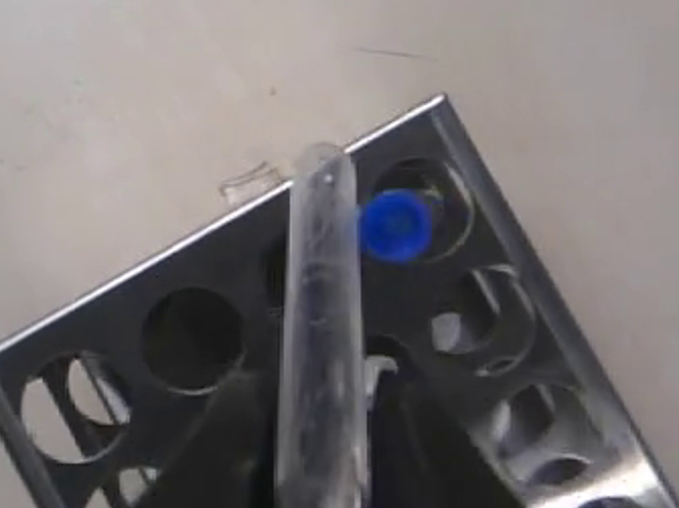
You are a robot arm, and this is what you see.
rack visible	yes
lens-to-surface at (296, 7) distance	28.3 centimeters
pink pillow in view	no
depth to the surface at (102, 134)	28.2 centimeters
